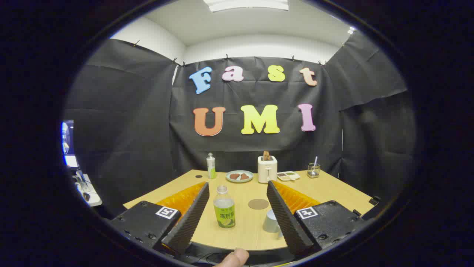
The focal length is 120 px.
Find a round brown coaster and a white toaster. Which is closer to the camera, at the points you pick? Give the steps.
Round brown coaster: pixel (258, 204), depth ≈ 45.8 cm
White toaster: pixel (267, 168), depth ≈ 70.1 cm
Comparison: 45.8 < 70.1
Closer: round brown coaster
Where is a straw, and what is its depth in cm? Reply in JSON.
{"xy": [315, 161], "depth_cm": 75.7}
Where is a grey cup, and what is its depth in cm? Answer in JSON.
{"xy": [272, 221], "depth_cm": 23.4}
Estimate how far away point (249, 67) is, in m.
1.092
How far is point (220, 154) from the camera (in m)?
1.034
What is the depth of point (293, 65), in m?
1.062
